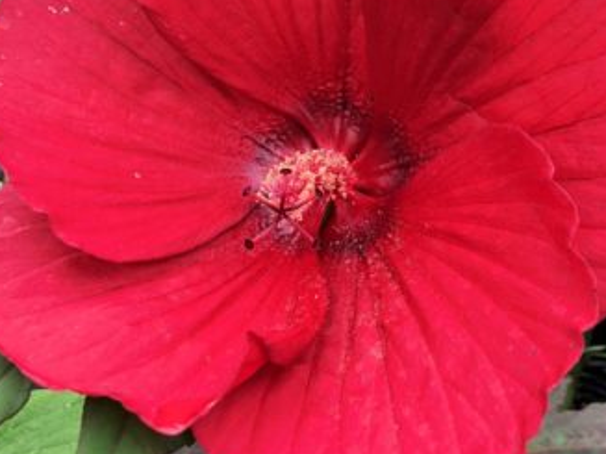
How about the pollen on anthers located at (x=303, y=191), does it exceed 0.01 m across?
Yes
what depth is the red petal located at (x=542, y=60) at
Around 0.450 m
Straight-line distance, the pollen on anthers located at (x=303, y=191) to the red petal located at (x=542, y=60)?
Around 0.101 m
